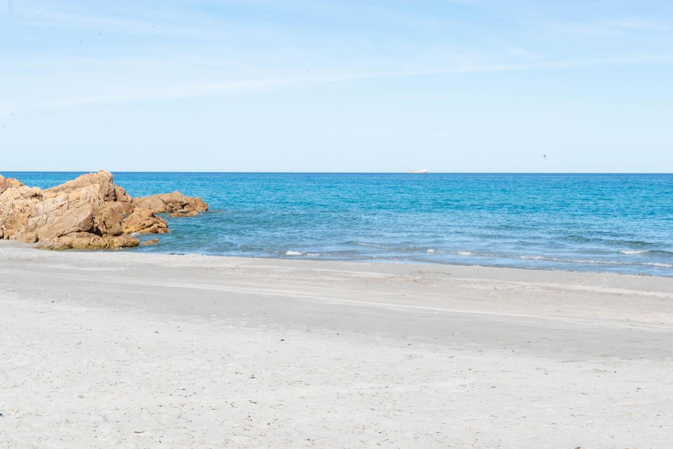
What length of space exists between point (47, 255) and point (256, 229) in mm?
15582

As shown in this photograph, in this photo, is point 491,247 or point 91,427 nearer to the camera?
point 91,427

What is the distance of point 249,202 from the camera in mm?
70250

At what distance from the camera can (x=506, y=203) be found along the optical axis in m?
66.6

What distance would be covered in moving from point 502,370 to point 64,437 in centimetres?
616

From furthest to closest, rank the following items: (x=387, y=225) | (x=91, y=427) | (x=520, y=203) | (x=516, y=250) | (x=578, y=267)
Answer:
(x=520, y=203) → (x=387, y=225) → (x=516, y=250) → (x=578, y=267) → (x=91, y=427)

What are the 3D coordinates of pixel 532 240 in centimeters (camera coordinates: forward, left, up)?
(3167, -1048, -86)

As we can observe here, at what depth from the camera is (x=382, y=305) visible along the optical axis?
15203 mm

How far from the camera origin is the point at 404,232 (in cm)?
3616

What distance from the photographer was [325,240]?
32656mm

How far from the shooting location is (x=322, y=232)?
36625 mm

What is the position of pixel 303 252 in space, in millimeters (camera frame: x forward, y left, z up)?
(27875, 1573, -1328)

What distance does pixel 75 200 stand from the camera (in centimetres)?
3145

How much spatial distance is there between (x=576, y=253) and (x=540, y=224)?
47.6 feet

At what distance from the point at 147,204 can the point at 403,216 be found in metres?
21.9

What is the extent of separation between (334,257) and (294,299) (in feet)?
35.4

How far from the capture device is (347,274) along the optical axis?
820 inches

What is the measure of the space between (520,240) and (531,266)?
8745 millimetres

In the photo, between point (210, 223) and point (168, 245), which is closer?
point (168, 245)

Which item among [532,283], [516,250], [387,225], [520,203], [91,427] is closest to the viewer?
[91,427]

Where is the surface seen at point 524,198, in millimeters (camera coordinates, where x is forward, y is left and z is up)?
(79500, -25187, 3518)

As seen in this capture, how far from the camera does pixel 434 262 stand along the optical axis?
79.8 feet

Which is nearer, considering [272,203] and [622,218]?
[622,218]
